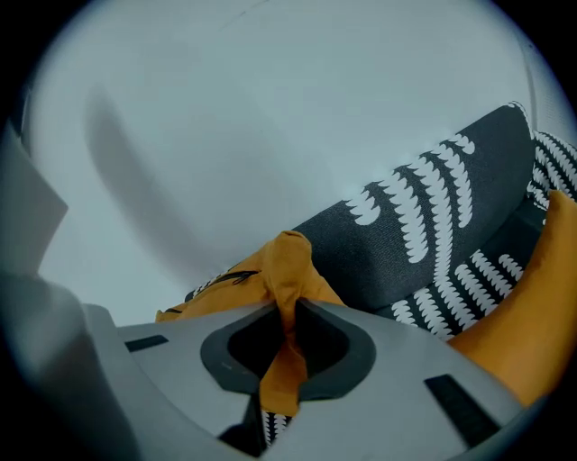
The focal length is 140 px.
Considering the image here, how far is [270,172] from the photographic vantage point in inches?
8.74

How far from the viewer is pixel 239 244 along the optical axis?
31.6 cm

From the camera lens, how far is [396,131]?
0.169 meters

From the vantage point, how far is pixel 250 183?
9.15 inches

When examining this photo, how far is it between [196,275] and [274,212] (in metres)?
0.383

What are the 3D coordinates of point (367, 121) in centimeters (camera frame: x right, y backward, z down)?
(12.0, -16.6, -17.8)

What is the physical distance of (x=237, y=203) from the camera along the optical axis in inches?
10.09

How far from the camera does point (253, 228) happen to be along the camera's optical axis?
0.289m

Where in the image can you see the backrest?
(424, 216)

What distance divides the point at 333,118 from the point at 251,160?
14.8 centimetres

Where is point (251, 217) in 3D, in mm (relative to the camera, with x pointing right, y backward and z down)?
(-86, -274, -30)

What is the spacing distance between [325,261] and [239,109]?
0.299 m

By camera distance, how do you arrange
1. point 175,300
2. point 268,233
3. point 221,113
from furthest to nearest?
point 175,300 → point 268,233 → point 221,113

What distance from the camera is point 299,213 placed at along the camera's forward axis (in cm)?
26.7

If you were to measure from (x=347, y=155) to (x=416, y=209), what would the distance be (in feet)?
0.478

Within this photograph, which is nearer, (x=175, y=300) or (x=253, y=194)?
(x=253, y=194)

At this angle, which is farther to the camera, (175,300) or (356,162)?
(175,300)

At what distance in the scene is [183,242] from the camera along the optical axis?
1.049 ft
